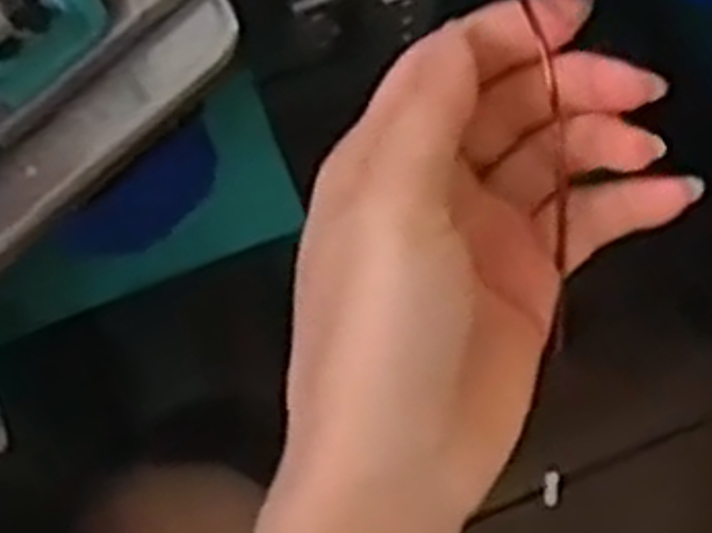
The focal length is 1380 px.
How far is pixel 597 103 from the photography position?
0.371 meters

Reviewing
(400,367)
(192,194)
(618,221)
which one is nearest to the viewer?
(400,367)

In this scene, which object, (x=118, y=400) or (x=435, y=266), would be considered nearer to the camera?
(x=435, y=266)

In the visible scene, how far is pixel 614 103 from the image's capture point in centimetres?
37.0

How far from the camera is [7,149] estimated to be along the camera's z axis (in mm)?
413

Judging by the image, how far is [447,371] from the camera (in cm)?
33.1

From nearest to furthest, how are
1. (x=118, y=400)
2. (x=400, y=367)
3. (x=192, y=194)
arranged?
(x=400, y=367) → (x=192, y=194) → (x=118, y=400)

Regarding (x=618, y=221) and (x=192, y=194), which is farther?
(x=192, y=194)

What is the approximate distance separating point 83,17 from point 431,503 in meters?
0.174

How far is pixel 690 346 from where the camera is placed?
1.162 meters

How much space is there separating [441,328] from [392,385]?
1.8 cm

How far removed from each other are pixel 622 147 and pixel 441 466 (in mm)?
97

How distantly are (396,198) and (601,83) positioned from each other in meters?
0.078

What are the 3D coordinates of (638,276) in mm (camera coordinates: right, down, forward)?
(233, 9, 1128)

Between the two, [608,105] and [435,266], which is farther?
[608,105]

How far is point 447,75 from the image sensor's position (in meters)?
0.354

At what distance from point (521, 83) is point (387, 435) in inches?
4.39

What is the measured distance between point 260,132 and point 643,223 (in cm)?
28.8

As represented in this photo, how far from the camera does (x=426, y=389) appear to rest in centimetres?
32.8

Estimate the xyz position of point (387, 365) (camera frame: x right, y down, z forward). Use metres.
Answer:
(0.008, 0.023, 0.325)

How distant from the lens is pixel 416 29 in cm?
60.3

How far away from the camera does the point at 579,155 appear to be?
367 mm

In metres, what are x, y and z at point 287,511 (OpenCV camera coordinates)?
(-0.016, 0.057, 0.336)
